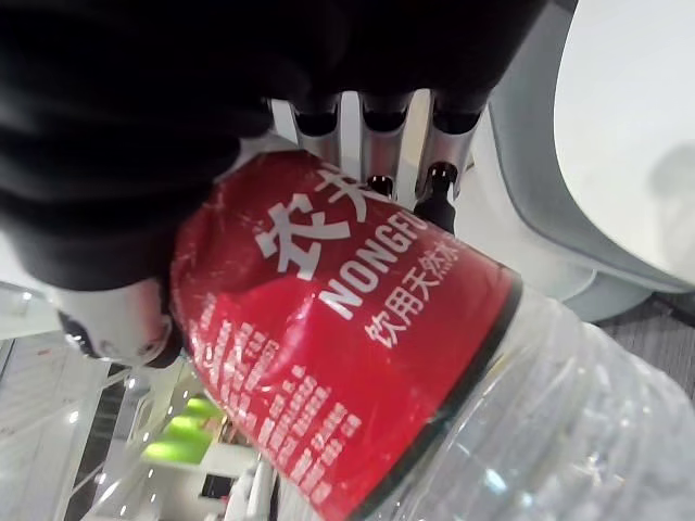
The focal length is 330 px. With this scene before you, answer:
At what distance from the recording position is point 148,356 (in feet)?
0.29

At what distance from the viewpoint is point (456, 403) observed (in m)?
0.07

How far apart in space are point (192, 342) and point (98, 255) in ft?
0.10

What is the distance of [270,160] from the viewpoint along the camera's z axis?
8.6 cm

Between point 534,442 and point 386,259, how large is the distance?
1.89 inches

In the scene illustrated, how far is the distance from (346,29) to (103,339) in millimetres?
86

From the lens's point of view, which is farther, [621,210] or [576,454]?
[621,210]

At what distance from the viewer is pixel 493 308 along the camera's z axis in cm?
7.6

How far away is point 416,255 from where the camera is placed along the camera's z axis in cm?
8.0

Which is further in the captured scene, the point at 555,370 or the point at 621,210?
the point at 621,210

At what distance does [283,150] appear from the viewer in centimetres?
9.0

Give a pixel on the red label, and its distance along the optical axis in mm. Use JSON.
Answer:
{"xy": [338, 358], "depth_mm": 70}

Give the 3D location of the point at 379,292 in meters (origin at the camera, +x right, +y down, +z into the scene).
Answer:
(0.009, 0.005, 0.074)

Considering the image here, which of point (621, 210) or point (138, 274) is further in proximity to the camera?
point (621, 210)

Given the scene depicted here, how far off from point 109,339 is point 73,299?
15 mm

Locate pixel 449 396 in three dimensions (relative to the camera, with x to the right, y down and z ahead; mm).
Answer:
(22, 25, 66)

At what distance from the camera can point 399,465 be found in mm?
64

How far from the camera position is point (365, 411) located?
0.221 feet
